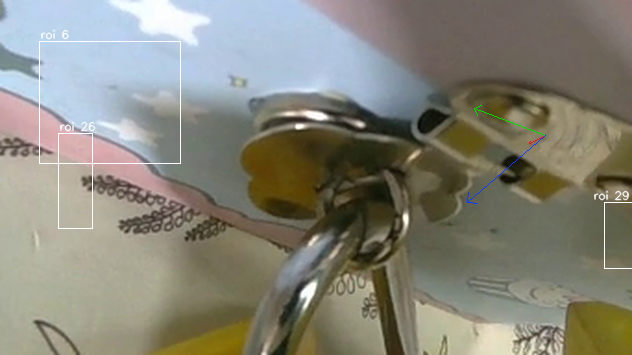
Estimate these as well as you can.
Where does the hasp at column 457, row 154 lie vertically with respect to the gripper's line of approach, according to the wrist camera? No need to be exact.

4 cm up

